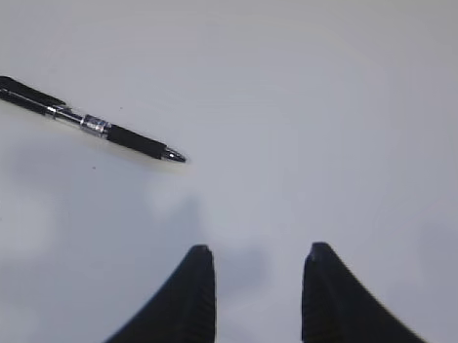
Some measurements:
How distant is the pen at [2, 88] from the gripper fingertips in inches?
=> Approx. 10.5 inches
